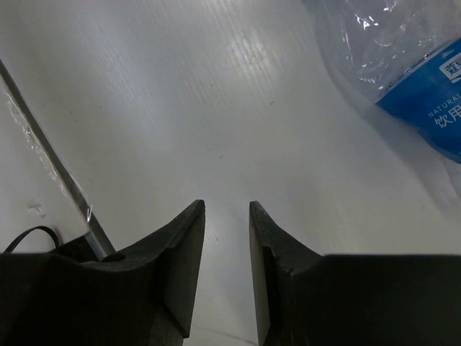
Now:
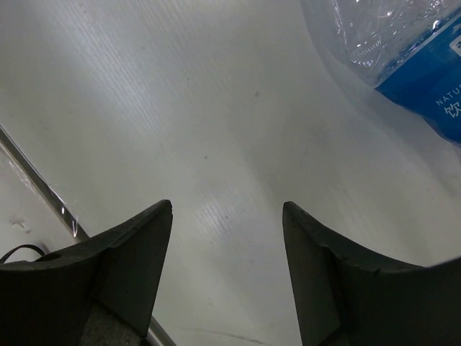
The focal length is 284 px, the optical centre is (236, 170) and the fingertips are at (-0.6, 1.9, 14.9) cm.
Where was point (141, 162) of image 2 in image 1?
[160, 159]
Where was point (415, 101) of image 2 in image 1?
[410, 114]
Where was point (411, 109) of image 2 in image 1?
[406, 121]
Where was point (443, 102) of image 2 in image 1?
[433, 114]
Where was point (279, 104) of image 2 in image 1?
[291, 113]
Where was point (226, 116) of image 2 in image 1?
[243, 121]
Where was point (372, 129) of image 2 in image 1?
[371, 141]
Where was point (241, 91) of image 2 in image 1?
[258, 100]
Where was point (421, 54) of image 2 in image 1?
[416, 74]
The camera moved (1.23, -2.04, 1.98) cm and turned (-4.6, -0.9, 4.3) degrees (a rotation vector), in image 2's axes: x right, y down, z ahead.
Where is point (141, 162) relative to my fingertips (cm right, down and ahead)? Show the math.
Same point in image 1: (160, 159)
Lens distortion: small
With the camera's turn undone = (160, 159) rotated by (4.6, 0.9, -4.3) degrees = (163, 142)
Parallax in x = 163 - 141 = 22 px
Pixels from centre = 163 - 236 = -73 px
Depth = (focal length × move right - pixels from centre × move ahead) / parallax = (284 × 1.23 - (-73) × 1.98) / 22 = (349.32 - (-144.54)) / 22 = 493.86 / 22 = 22.4 cm
Right of the camera = (x - centre x) × depth / focal length = (141 - 236) × 22.4 / 284 = -7.5 cm
Down from the camera = (y - centre y) × depth / focal length = (162 - 170) × 22.4 / 284 = -0.6 cm
Offset = (right, down, depth) - fingertips = (-7.5, -0.6, 22.4) - (-0.6, 1.9, 14.9) = (-6.9, -2.5, 7.5) cm
Between the fingers? no
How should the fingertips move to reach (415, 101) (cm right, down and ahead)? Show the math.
Same point in image 1: (410, 114)
Lens distortion: small
With the camera's turn undone = (410, 114) rotated by (4.6, 0.9, -4.3) degrees = (414, 76)
Parallax in y = 76 - 101 = -25 px
Pixels from centre = 76 - 170 = -94 px
Depth = (focal length × move down - pixels from centre × move ahead) / parallax = (284 × (-2.04) - (-94) × 1.98) / (-25) = (-579.36 - (-186.12)) / (-25) = -393.24 / (-25) = 15.7 cm
Right of the camera = (x - centre x) × depth / focal length = (415 - 236) × 15.7 / 284 = 9.9 cm
Down from the camera = (y - centre y) × depth / focal length = (101 - 170) × 15.7 / 284 = -3.8 cm
Offset = (right, down, depth) - fingertips = (9.9, -3.8, 15.7) - (-0.6, 1.9, 14.9) = (10.5, -5.7, 0.8) cm
Between the fingers? no
